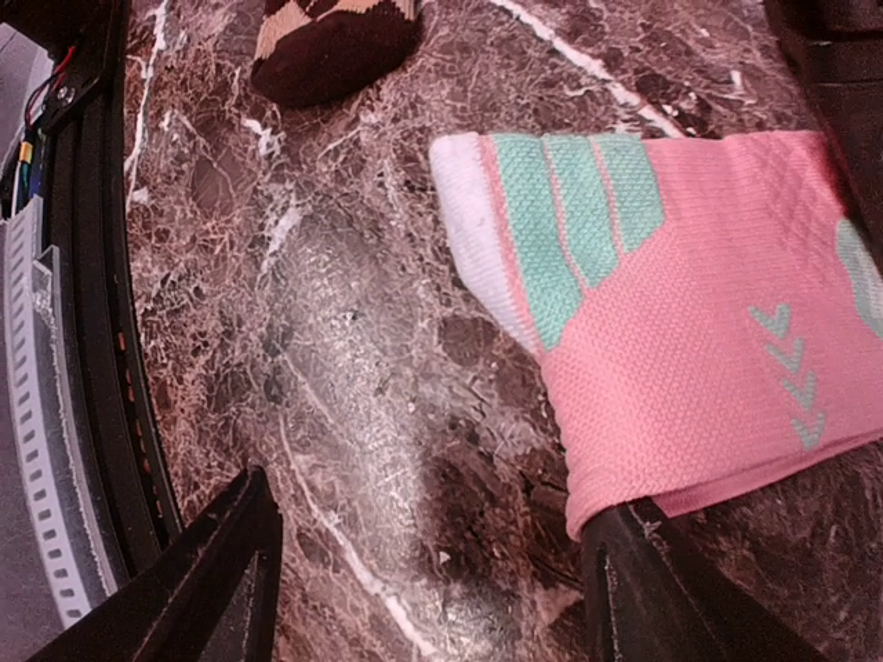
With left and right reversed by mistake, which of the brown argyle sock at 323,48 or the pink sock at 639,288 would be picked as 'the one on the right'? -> The brown argyle sock
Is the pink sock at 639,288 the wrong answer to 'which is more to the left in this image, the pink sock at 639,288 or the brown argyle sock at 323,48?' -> Yes
